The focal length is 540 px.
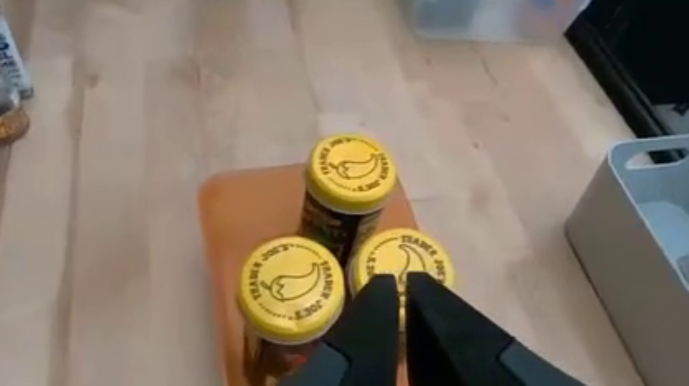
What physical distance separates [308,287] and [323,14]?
0.385 metres

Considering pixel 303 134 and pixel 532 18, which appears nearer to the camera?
pixel 303 134

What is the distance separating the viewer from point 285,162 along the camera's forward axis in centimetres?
42.4

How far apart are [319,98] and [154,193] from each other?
0.548ft

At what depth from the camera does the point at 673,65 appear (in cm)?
172.9

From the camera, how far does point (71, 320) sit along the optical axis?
0.326 metres

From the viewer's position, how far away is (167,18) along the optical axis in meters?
0.511

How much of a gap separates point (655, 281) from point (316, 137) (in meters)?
0.267

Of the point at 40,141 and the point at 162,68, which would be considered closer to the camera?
the point at 40,141

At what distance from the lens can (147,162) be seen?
1.333 feet

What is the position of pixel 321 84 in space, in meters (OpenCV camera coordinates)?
(-0.021, -0.097, 0.486)

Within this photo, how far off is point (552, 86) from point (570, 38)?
83mm

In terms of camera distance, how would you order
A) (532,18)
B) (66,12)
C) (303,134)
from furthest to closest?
1. (532,18)
2. (66,12)
3. (303,134)

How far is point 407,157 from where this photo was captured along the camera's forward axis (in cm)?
44.8

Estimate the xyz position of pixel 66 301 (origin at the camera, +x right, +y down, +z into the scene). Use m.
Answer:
(-0.173, 0.068, 0.333)

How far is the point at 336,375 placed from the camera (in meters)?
0.064

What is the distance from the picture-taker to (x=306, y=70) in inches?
19.52

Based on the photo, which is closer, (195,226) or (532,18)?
(195,226)

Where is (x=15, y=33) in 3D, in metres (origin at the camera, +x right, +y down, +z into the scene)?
(-0.288, -0.139, 0.469)

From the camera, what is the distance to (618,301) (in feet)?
1.212

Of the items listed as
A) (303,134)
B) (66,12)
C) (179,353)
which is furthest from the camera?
(66,12)

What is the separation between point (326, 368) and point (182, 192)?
1.147 ft

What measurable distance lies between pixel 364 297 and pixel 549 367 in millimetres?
33
